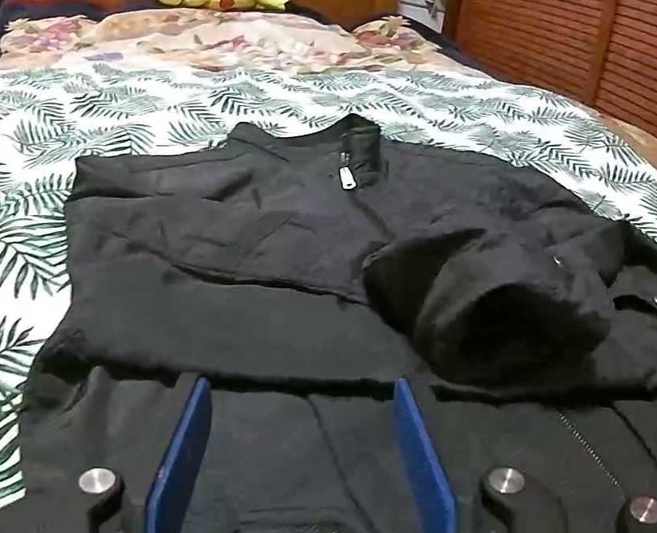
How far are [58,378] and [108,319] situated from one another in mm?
42

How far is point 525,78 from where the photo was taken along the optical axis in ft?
4.224

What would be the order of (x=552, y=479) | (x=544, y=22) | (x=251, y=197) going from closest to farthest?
1. (x=552, y=479)
2. (x=251, y=197)
3. (x=544, y=22)

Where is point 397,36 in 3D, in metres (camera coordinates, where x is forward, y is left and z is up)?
(1.532, -0.241, 0.783)

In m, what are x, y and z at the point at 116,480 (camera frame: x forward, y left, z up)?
(0.073, 0.036, -0.037)

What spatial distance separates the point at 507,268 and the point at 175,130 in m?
0.451

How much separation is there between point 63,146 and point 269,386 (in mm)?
407

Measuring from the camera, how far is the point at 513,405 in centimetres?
24.6

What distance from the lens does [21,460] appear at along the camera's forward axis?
0.175 m

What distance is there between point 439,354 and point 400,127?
18.98 inches

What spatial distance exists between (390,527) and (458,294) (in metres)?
0.120

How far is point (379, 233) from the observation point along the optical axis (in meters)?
0.405

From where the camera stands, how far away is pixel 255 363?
0.240 meters

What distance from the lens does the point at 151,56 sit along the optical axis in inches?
39.12

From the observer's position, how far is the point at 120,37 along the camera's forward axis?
1.158m

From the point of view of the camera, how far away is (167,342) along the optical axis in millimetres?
239

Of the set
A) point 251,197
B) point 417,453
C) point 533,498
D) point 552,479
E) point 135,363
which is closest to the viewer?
point 533,498

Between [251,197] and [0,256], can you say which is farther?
[251,197]

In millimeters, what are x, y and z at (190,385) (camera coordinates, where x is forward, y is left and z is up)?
(109, 32, -28)

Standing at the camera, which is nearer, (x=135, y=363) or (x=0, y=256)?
(x=135, y=363)

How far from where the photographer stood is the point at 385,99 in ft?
2.525

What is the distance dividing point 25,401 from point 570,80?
52.59 inches
